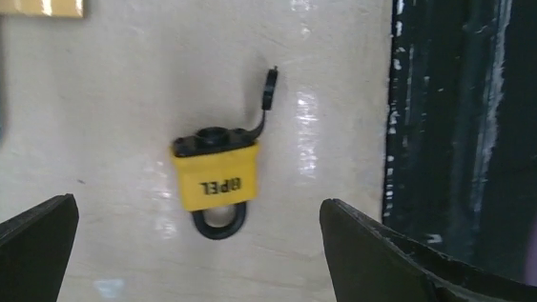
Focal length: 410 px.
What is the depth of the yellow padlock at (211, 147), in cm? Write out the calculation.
True size ~ 4.6 cm
Endpoints: (174, 141), (257, 155)
Size in pixels = sqrt((257 - 174)**2 + (155 - 141)**2) = 84 px
Depth = focal length * true size / size in pixels = 410 * 4.6 / 84 = 22.5 cm
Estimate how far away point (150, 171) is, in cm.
24.5
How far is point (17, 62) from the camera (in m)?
0.222
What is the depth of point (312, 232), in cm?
26.7
